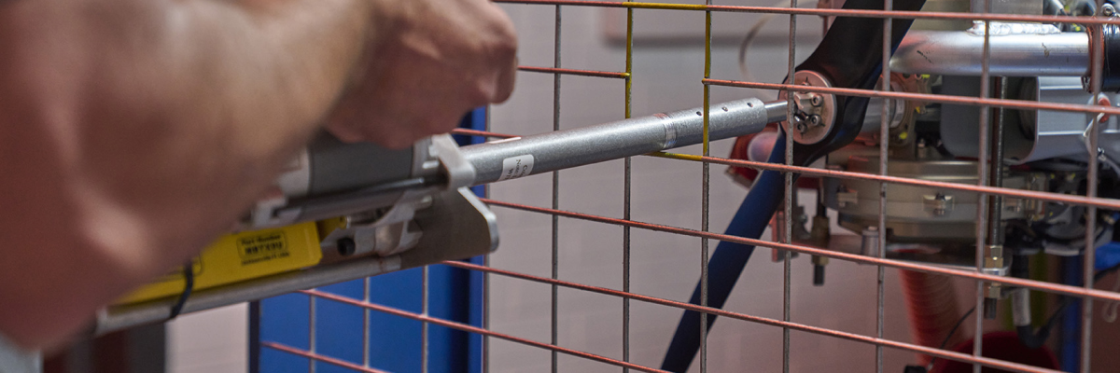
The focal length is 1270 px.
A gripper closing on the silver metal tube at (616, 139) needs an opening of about 2.6 cm.
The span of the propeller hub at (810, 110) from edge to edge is 6.4 cm.
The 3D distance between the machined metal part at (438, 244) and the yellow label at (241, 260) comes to 14.6 cm.
